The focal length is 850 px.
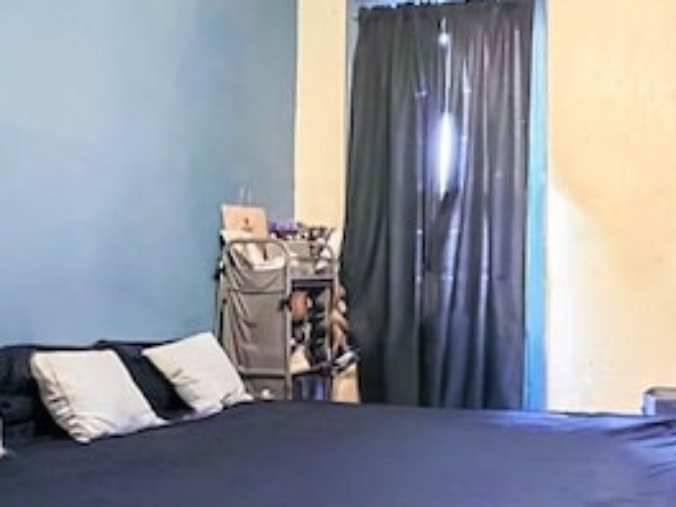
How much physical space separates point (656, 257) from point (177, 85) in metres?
2.21

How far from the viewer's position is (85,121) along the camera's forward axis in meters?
2.91

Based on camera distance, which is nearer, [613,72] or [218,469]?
[218,469]

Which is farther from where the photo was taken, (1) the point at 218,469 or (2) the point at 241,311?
(2) the point at 241,311

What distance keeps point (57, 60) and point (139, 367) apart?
104 cm

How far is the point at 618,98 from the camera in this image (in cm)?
386

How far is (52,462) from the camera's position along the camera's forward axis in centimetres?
213

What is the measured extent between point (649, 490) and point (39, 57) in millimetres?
2153

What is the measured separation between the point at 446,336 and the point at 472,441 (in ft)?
5.46

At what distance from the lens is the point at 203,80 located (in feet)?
11.8

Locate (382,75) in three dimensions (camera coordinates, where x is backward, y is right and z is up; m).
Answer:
(-4.23, 0.23, 0.89)

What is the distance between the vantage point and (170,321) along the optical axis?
3398 millimetres

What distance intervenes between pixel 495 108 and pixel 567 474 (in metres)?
2.40

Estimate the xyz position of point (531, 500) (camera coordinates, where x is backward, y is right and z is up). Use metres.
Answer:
(-1.73, 0.40, -0.50)

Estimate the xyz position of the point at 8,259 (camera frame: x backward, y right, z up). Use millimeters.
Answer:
(-2620, -980, -17)

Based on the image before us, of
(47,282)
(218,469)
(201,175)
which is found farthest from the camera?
(201,175)

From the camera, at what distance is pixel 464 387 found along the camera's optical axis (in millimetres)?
4007

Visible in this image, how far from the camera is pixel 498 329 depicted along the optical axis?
3949 millimetres

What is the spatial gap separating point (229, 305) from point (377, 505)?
206 cm

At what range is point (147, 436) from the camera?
250 cm

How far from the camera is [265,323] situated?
361cm

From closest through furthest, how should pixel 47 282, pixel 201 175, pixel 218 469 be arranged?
pixel 218 469 → pixel 47 282 → pixel 201 175
